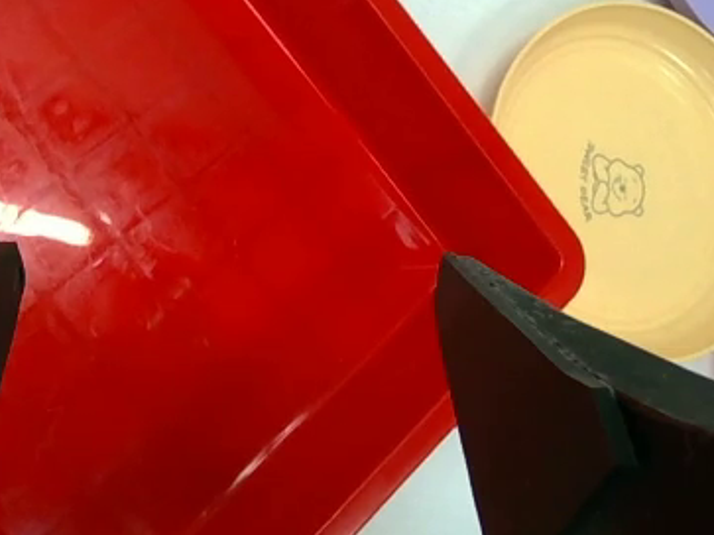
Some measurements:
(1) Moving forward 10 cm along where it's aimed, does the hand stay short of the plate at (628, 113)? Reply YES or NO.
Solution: YES
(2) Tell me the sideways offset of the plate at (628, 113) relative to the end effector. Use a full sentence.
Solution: I need to move sideways to line up with the plate at (628, 113), and the move is 22.0 cm right.
